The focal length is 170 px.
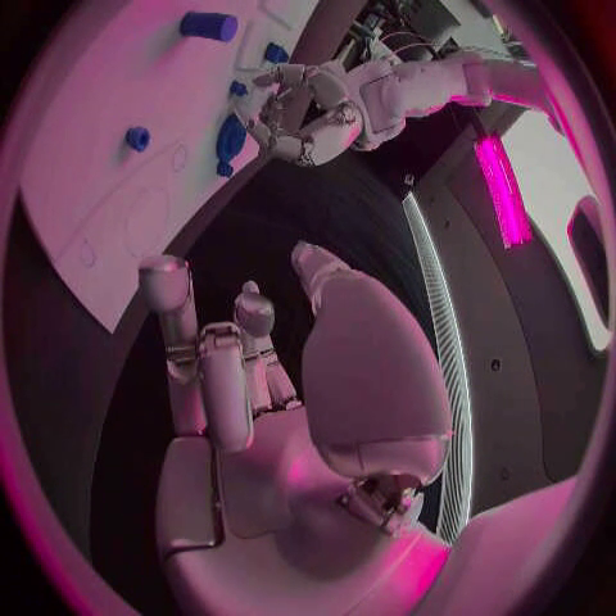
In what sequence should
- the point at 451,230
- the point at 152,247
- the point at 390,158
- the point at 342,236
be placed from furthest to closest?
1. the point at 390,158
2. the point at 451,230
3. the point at 342,236
4. the point at 152,247

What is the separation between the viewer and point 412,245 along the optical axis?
1.94 m

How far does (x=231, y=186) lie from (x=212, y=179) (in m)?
0.12

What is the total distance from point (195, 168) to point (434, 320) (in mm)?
1935

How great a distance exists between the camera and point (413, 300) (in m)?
1.38

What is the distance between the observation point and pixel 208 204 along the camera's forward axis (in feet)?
0.89

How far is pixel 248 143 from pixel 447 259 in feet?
7.12

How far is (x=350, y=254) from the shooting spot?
1.10 meters

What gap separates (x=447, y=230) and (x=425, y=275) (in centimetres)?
58.1

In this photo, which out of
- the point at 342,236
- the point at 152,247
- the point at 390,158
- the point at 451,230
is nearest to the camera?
the point at 152,247

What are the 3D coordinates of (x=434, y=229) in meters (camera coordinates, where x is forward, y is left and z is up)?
(1.824, -1.751, 0.846)

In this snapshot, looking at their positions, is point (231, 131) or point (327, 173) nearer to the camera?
point (231, 131)

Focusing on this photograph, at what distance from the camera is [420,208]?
2.18 meters

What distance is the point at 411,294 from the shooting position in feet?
4.57

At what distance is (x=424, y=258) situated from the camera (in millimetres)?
1811

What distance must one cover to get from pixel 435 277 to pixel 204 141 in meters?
2.15

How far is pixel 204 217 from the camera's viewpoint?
0.28 meters

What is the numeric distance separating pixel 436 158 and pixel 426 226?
109.9cm

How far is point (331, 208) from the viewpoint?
1.19m

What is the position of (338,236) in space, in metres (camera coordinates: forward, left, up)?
(1.098, -0.232, 0.380)

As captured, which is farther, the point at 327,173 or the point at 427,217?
the point at 427,217

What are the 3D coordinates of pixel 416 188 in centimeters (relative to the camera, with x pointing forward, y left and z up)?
(236.6, -198.3, 168.6)
